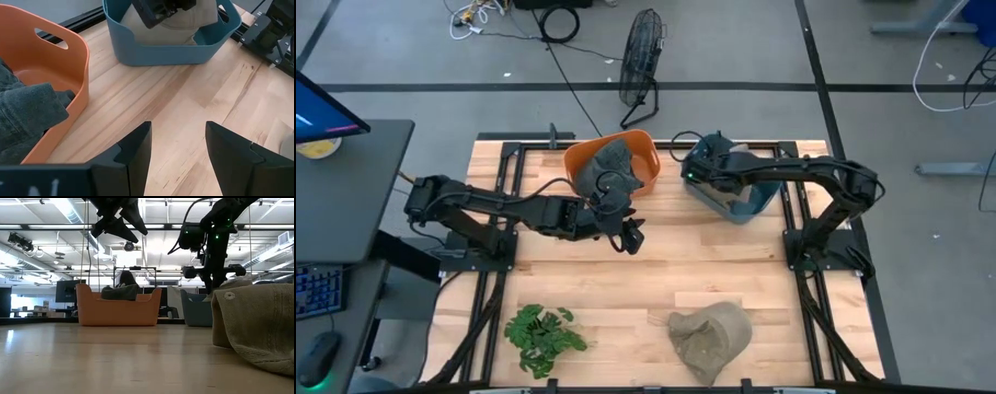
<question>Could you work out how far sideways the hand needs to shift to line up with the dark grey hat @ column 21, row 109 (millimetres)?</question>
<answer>165 millimetres to the left, approximately.</answer>
